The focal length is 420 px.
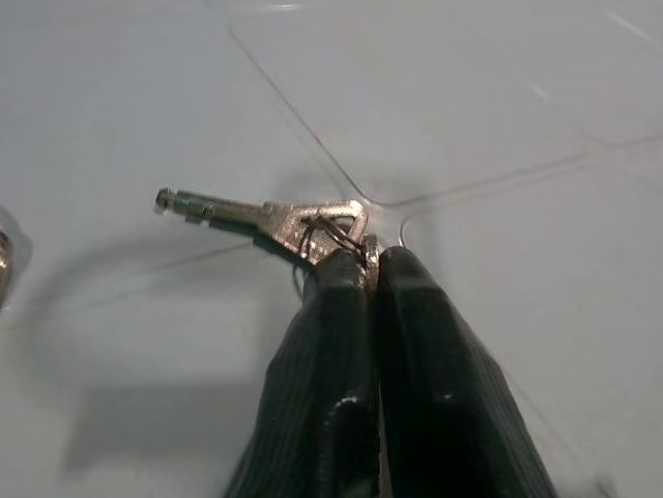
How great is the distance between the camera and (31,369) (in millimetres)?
86

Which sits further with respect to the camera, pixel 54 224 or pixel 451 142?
pixel 451 142

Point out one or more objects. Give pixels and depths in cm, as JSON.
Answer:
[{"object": "silver key", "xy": [258, 217], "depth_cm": 11.6}]

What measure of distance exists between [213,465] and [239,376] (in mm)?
17

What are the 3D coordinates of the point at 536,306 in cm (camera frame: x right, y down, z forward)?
(5.5, 1.7, 11.2)

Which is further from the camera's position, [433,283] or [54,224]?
[54,224]

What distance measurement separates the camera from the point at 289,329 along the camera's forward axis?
8.4 cm

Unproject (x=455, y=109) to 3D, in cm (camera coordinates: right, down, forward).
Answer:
(4.7, -5.1, 16.0)

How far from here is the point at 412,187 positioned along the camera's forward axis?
0.132 meters

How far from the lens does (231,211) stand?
0.374 ft

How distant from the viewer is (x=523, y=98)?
17.4 centimetres

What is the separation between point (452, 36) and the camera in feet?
0.632

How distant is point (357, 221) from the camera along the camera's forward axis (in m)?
0.120

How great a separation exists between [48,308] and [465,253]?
0.104 metres

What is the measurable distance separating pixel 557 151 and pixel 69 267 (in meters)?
0.161

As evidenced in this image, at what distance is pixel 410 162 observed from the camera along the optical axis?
0.139m

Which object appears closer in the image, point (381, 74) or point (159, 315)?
point (159, 315)

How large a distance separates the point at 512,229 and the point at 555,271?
0.056 ft
